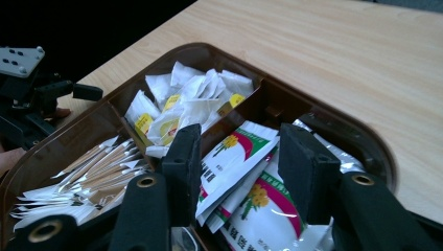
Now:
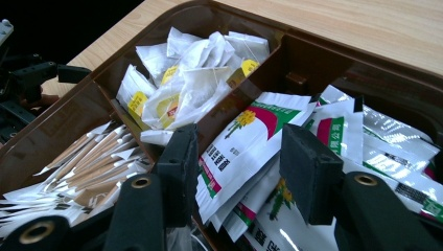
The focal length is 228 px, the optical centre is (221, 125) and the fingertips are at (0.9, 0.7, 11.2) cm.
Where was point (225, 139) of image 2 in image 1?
[213, 157]
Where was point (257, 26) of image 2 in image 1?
[244, 69]
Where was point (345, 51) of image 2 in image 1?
[305, 97]
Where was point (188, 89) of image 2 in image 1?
[186, 115]
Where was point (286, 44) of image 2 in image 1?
[265, 85]
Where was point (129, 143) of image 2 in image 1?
[134, 155]
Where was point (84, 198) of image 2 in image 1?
[96, 197]
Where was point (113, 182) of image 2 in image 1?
[121, 186]
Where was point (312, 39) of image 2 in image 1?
[283, 85]
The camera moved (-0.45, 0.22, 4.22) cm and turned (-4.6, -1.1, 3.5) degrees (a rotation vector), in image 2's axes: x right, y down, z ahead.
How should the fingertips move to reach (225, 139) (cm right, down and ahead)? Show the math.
In image 1: (213, 157)
Lens distortion: small
Corrected for the turn = (213, 157) rotated by (4.6, 1.1, -3.5) degrees = (219, 139)
Disparity in x = 219 - 225 = -6 px, too small to triangulate
Estimated depth ≈ 14.9 cm
Right of the camera = (x - centre x) · depth / focal length = (225 - 221) · 14.9 / 228 = 0.3 cm
Down from the camera = (y - centre y) · depth / focal length = (139 - 125) · 14.9 / 228 = 0.9 cm
From the fingertips = (right, down, depth) - fingertips = (0.3, 0.9, 14.9) - (0.9, 0.7, 11.2) = (-0.6, 0.2, 3.7) cm
Between the fingers? no
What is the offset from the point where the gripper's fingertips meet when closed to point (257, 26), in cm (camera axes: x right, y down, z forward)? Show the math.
In image 1: (244, 69)
Lens distortion: small
Corrected for the turn = (244, 69) rotated by (4.6, 1.1, -3.5) degrees = (245, 48)
Disparity in y = 48 - 26 = 22 px
Pixels from centre = 48 - 125 = -77 px
Depth = (focal length · move down - pixels from centre · move ahead) / disparity = (228 · 0.22 - (-77) · 4.22) / 22 = (50.16 - (-324.94)) / 22 = 375.1 / 22 = 17.1 cm
Right of the camera = (x - centre x) · depth / focal length = (257 - 221) · 17.1 / 228 = 2.7 cm
Down from the camera = (y - centre y) · depth / focal length = (26 - 125) · 17.1 / 228 = -7.4 cm
From the fingertips = (right, down, depth) - fingertips = (2.7, -7.4, 17.1) - (0.9, 0.7, 11.2) = (1.8, -8.1, 5.9) cm
Between the fingers? no
